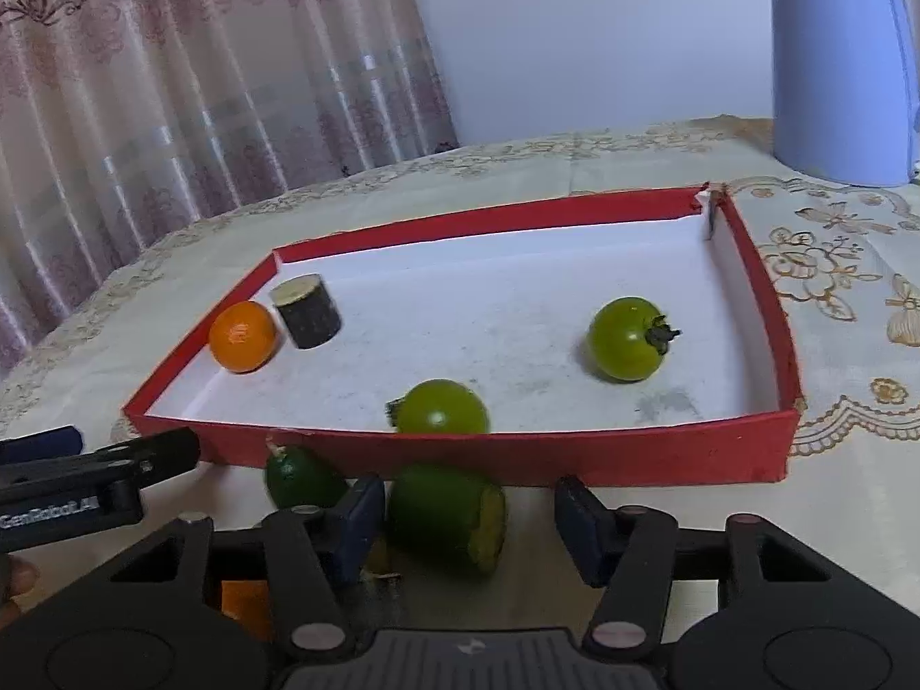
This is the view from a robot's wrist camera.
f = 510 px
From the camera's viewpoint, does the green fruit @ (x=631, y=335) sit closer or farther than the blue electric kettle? closer
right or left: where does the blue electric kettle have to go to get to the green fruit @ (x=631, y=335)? left
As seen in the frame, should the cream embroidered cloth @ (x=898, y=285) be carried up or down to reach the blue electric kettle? up
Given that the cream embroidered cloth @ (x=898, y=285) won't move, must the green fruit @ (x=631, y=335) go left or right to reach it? right
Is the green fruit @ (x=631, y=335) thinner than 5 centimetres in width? yes
